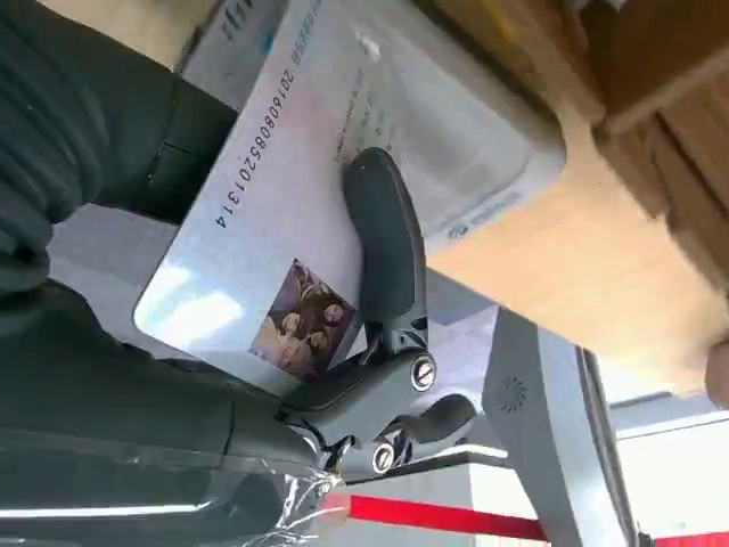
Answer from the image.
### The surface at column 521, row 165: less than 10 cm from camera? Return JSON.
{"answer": false}

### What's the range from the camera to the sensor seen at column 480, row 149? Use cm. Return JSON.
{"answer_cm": 18}

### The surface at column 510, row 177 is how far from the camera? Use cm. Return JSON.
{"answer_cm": 18}

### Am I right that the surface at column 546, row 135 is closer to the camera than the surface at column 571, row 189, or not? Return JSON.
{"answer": true}

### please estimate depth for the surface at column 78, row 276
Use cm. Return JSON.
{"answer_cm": 182}

